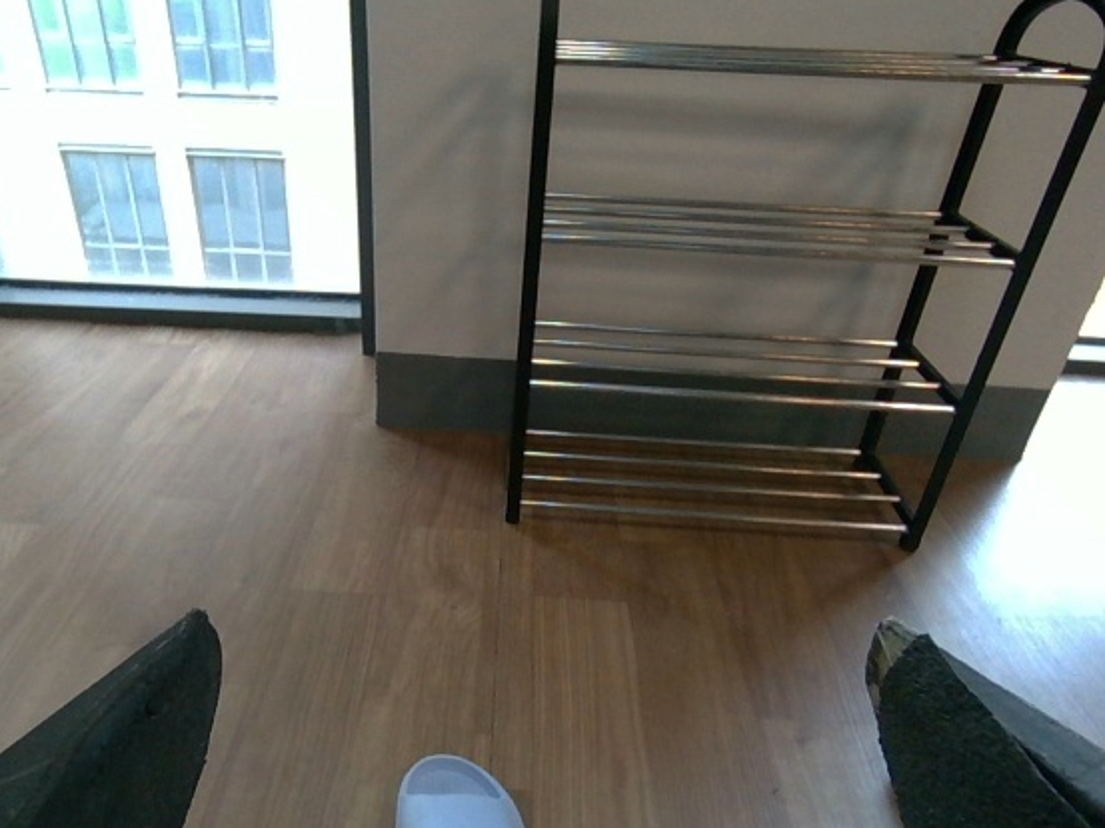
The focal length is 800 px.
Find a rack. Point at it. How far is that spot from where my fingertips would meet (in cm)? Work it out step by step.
Where the fingertips would meet: pixel (535, 640), depth ≈ 10.2 cm
Rack: pixel (868, 379), depth ≈ 110.8 cm
Ahead = object depth - fingertip depth = 110.8 - 10.2 = 100.6 cm
Right of the fingertips ≈ 55.3 cm
Down from the fingertips ≈ -15.1 cm
Distance = √(ahead² + right² + down²) = √(100.6² + 55.3² + (-15.1)²) = 115.8 cm
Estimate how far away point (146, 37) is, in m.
1.48
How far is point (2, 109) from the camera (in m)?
1.56
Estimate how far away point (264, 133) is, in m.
1.56
